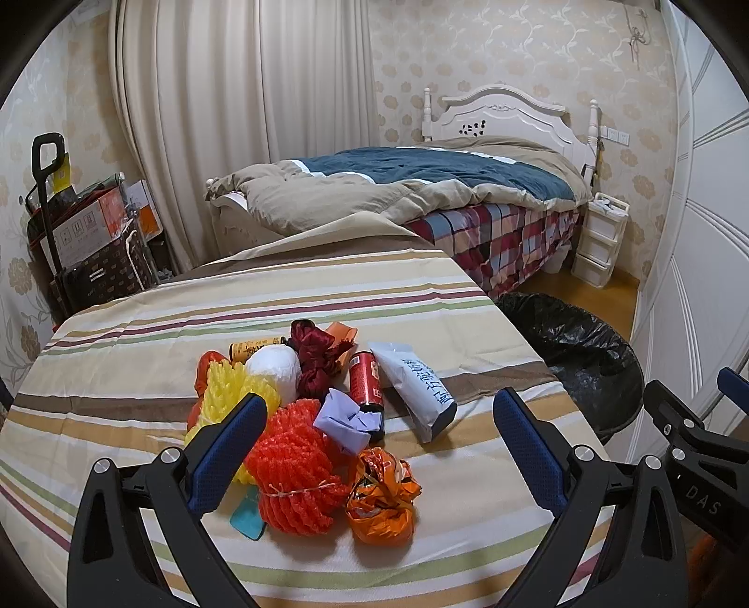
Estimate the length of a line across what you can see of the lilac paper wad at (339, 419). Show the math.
Real size: about 3.3 cm
Opposite edges: (320, 409), (373, 438)
Size in the image = sqrt((373 - 320)^2 + (438 - 409)^2) = 60 px
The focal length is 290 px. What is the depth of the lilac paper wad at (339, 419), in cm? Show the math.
Depth = focal length * real size / size in the image = 290 * 3.3 / 60 = 15.9 cm
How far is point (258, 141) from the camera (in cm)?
157.3
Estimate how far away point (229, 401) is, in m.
0.146
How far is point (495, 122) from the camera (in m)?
1.725
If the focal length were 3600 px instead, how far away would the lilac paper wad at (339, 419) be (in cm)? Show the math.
Depth = focal length * real size / size in the image = 3600 * 3.3 / 60 = 198.0 cm
